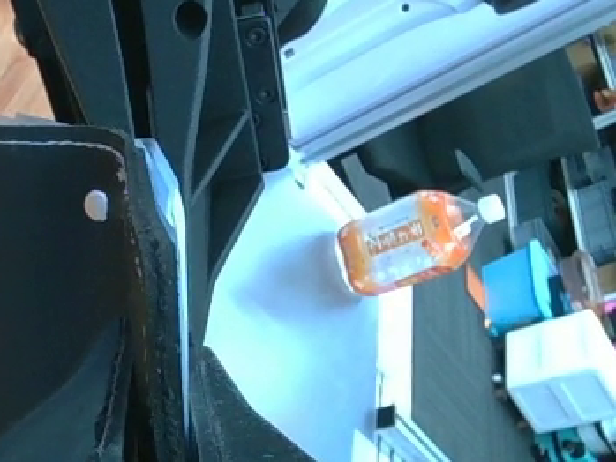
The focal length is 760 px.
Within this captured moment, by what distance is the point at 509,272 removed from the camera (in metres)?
4.646

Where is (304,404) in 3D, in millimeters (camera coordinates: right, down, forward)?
(-7, 186, 823)

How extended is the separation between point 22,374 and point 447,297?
400.5 centimetres

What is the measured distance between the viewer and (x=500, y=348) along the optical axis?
443.7 cm

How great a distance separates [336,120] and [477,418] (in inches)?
121.40

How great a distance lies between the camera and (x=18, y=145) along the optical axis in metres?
0.145

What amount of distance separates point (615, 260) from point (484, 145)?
8.577 feet

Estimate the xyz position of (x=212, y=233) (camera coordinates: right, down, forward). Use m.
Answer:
(-0.027, 0.001, 0.210)

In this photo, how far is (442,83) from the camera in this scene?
0.949 meters

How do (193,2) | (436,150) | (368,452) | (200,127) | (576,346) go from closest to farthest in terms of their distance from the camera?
(193,2) → (200,127) → (368,452) → (436,150) → (576,346)

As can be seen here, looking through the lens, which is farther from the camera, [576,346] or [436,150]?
[576,346]

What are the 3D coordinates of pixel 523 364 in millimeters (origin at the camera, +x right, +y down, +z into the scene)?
(1078, 690, 4157)

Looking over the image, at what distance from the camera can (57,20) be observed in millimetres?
171

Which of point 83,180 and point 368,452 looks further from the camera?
point 368,452

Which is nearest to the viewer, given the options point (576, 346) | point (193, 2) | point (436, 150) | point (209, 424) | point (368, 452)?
point (209, 424)

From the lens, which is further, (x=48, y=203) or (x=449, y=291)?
(x=449, y=291)

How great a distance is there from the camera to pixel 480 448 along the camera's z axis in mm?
3692

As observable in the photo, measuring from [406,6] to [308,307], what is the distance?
17.95 inches

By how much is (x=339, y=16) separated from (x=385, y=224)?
0.472 meters

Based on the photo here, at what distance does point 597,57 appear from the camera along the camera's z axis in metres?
5.897

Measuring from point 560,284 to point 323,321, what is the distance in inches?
159.57

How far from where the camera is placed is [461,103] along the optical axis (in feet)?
9.504

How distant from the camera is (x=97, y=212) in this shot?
5.66 inches
